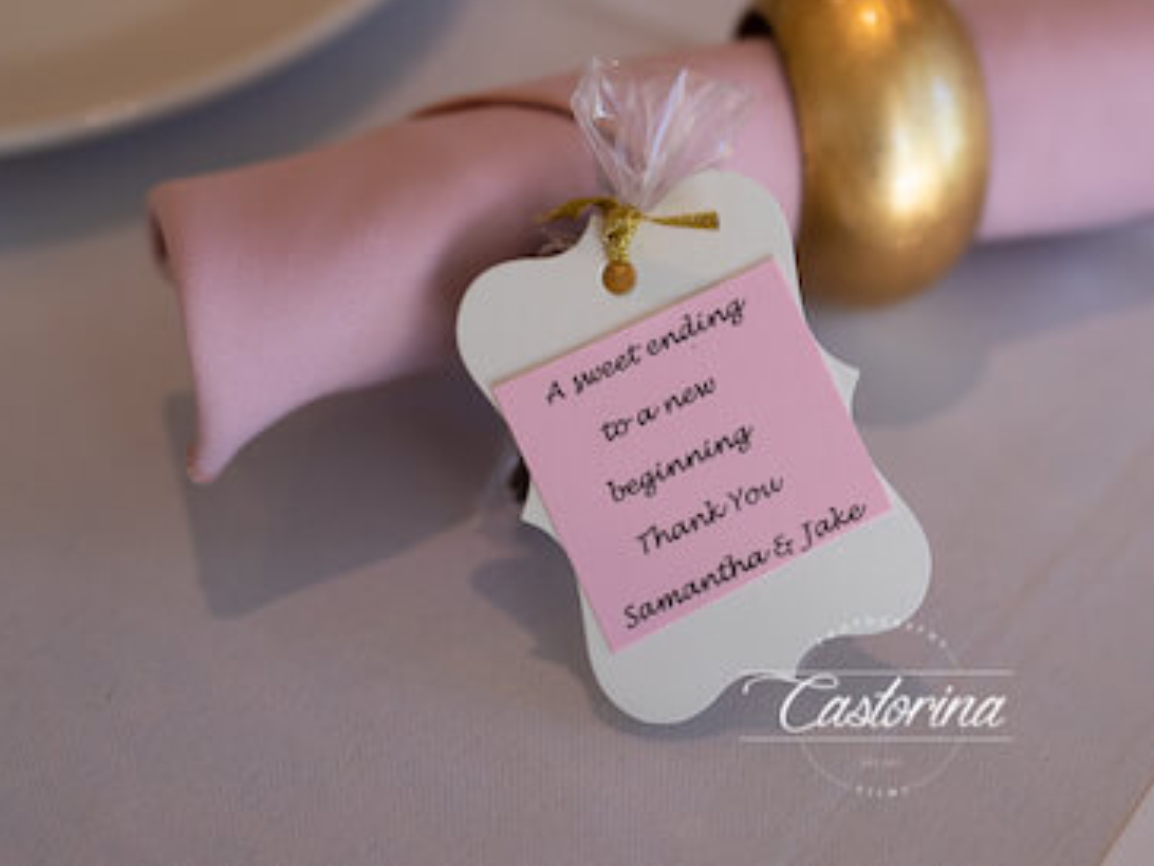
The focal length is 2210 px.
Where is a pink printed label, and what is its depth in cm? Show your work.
Pixel: (692, 452)
Edge pixels: (556, 534), (829, 372)
Apparent size = sqrt((829 - 556)**2 + (534 - 372)**2) = 317 px
True size ~ 4.6 cm
Depth = focal length * true size / apparent size = 2210 * 4.6 / 317 = 32.1 cm
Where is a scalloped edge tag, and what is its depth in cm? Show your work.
Pixel: (775, 597)
Edge pixels: (597, 236), (794, 667)
Apparent size = sqrt((794 - 597)**2 + (667 - 236)**2) = 474 px
True size ~ 6.8 cm
Depth = focal length * true size / apparent size = 2210 * 6.8 / 474 = 31.7 cm
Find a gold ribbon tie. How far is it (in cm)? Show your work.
Pixel: (626, 233)
Edge pixels: (543, 223), (718, 226)
Apparent size = sqrt((718 - 543)**2 + (226 - 223)**2) = 175 px
True size ~ 2.5 cm
Depth = focal length * true size / apparent size = 2210 * 2.5 / 175 = 31.6 cm
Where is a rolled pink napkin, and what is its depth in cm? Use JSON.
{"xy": [1050, 109], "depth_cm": 37.2}
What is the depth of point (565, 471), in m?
0.317
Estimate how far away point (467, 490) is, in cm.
35.7
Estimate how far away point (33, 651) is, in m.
0.334
